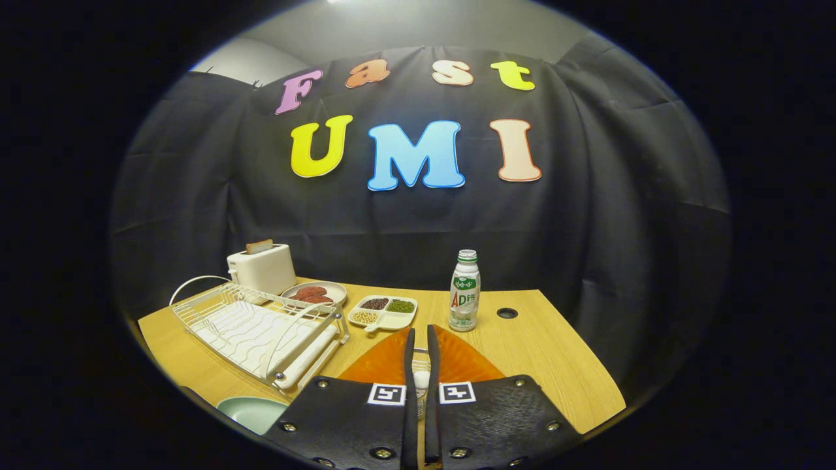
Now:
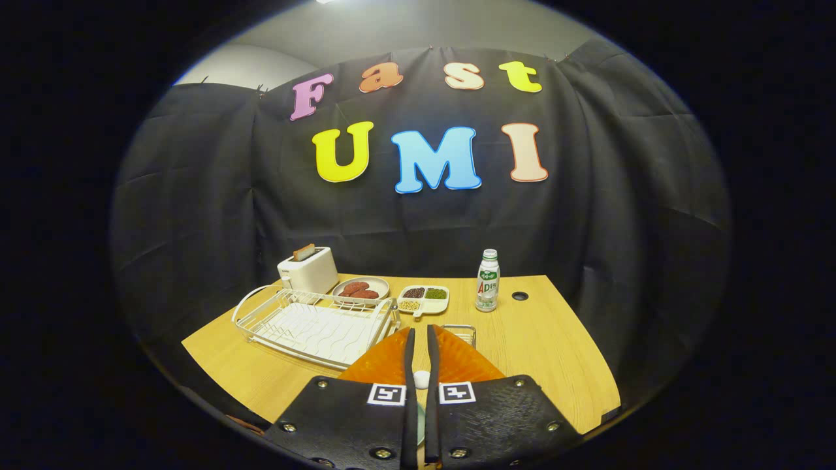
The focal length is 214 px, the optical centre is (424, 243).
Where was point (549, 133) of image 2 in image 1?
[542, 130]
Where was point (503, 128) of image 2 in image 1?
[491, 124]
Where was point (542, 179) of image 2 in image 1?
[534, 179]
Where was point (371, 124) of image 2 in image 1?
[350, 117]
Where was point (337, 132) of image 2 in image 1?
[316, 125]
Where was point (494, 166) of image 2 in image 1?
[480, 164]
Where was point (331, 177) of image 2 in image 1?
[303, 171]
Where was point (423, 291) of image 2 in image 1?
[386, 302]
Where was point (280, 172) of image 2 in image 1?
[257, 166]
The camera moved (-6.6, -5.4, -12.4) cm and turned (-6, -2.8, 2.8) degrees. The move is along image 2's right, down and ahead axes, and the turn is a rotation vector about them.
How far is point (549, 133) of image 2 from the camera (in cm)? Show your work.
In image 1: (542, 130)
Lens distortion: too large to triangulate
Estimated depth ≈ 67.9 cm
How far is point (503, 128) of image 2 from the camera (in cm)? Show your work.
In image 1: (491, 124)
Lens distortion: too large to triangulate
Estimated depth ≈ 71.4 cm
